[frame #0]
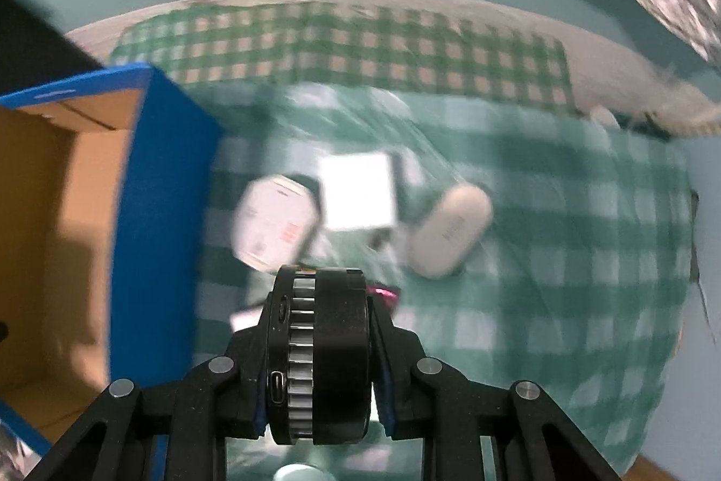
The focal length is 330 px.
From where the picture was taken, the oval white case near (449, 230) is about 21.4cm away.
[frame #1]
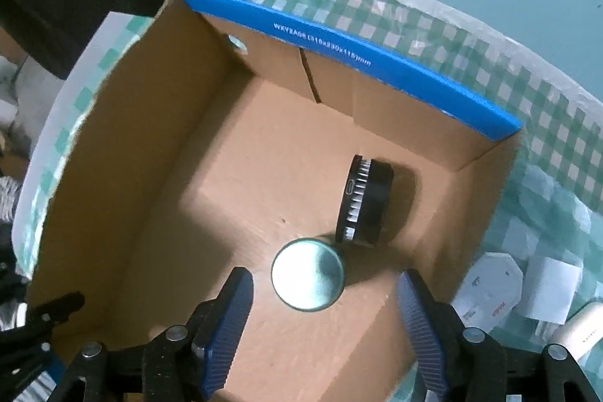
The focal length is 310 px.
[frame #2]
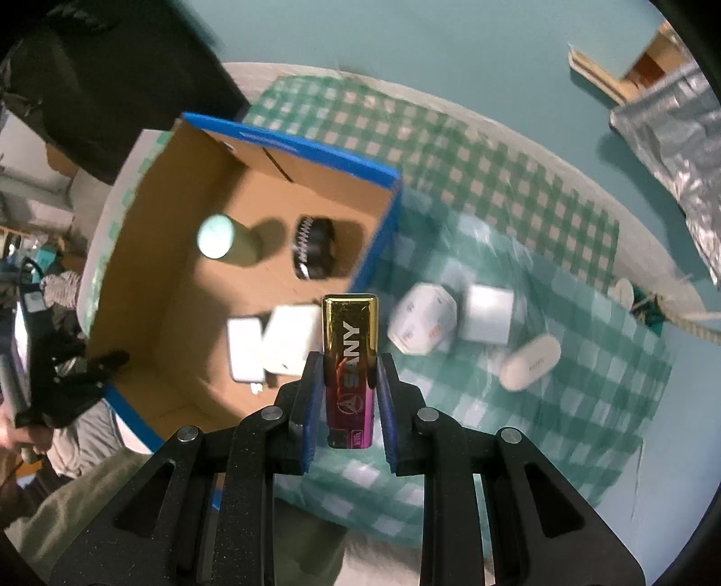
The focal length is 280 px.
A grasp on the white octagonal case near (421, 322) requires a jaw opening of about 7.0cm.
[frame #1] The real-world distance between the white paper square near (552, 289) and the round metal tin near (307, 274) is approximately 19.4cm.
